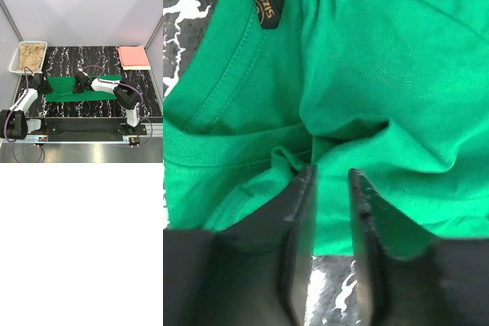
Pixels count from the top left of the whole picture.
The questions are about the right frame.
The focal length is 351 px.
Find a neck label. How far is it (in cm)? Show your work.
Position in the image: (266, 2)
Opposite edges: (256, 5), (281, 11)
Size in pixels = √((281 - 256)² + (11 - 5)²) = 26 px
Real size ≈ 1.1 cm
Distance from the camera = focal length × real size / size in pixels = 351 × 1.1 / 26 = 14.9 cm
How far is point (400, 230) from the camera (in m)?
0.080
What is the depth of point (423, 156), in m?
0.194
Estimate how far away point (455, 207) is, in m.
0.214
